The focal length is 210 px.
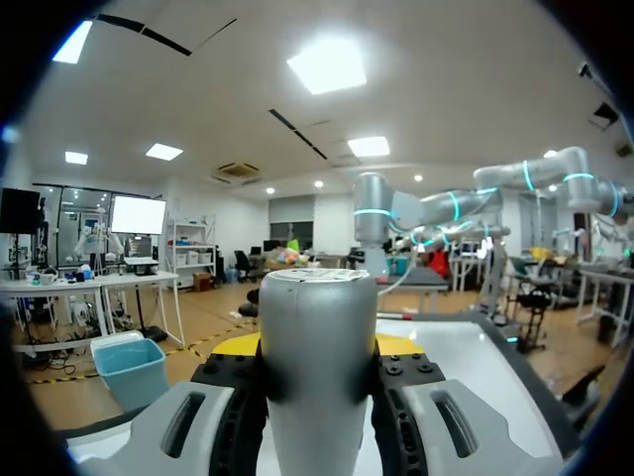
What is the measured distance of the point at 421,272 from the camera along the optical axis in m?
2.052

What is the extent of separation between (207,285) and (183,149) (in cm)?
285.0

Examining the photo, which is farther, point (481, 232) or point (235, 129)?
point (235, 129)

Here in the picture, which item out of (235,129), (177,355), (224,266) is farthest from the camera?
(224,266)

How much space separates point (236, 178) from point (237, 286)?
8.319 feet

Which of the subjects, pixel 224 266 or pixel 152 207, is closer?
pixel 152 207

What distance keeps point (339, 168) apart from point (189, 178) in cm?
344.0

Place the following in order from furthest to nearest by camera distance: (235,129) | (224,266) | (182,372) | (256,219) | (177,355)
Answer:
(256,219) > (224,266) > (235,129) > (177,355) > (182,372)

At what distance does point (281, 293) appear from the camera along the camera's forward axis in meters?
0.075

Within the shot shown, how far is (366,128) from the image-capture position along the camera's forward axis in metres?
2.553

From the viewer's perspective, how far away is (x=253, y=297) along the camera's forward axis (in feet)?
5.504

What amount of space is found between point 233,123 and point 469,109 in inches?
119.29

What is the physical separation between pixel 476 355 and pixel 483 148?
11.790 ft

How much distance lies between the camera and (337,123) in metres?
2.476

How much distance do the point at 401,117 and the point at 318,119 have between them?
1084 millimetres

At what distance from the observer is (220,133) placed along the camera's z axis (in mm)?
2486

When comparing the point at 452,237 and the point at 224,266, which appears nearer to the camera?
the point at 452,237

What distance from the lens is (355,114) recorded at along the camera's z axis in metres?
2.241

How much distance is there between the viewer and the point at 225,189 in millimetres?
5021

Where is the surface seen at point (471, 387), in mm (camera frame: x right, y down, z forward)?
(282, 268, 252)

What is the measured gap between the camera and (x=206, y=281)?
404.6cm

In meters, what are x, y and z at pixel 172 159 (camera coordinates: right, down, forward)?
(-2.798, -1.624, 2.963)

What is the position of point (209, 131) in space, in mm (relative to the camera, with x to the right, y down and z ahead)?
(-1610, -1636, 2368)
